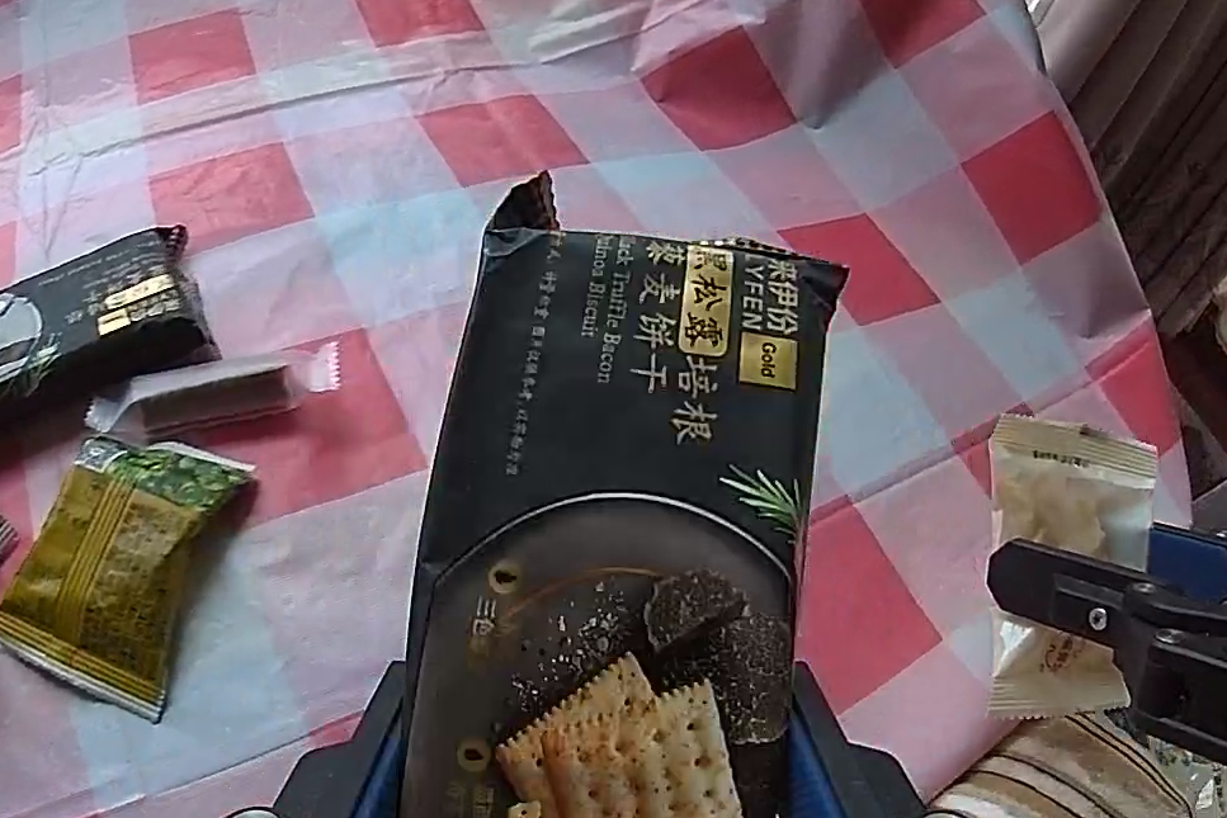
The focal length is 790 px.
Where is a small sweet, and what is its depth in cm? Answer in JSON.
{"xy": [89, 606], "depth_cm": 15.5}
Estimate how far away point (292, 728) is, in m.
0.164
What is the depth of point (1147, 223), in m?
1.266
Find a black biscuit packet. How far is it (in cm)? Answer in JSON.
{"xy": [604, 600], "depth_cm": 10.2}
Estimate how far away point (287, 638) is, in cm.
17.5
